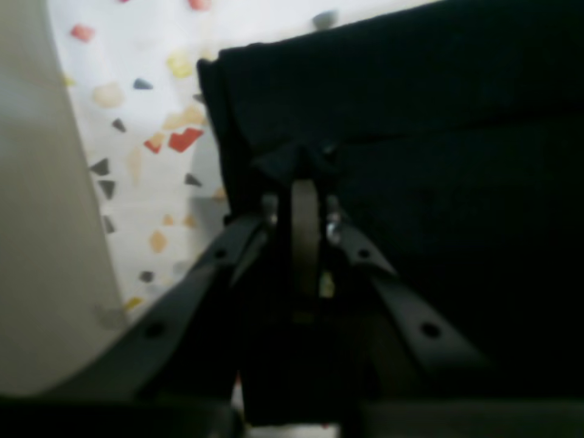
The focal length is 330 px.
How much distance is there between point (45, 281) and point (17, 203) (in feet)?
0.155

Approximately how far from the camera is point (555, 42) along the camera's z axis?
0.112 metres

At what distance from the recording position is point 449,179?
0.128 meters

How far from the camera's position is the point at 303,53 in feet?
0.413

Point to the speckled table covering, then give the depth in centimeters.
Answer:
[143,121], 15.3 centimeters

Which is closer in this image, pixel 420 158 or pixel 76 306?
pixel 420 158

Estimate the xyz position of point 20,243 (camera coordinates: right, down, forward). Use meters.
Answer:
(-0.156, 0.014, 0.190)

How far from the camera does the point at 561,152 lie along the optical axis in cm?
12.0

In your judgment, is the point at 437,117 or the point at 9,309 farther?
the point at 9,309

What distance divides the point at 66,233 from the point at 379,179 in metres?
0.166

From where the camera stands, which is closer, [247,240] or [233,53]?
[247,240]

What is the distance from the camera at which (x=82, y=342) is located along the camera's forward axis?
7.91 inches

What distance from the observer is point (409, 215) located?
133 mm

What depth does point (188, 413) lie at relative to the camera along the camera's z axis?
3.8 centimetres

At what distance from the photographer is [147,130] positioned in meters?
0.154

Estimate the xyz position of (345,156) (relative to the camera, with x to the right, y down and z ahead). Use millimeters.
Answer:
(22, -25, 133)

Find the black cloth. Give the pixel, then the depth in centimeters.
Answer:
(448, 152), 12.6 centimeters

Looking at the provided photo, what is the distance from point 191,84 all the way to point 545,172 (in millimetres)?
147

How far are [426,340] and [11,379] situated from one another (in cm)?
29.0
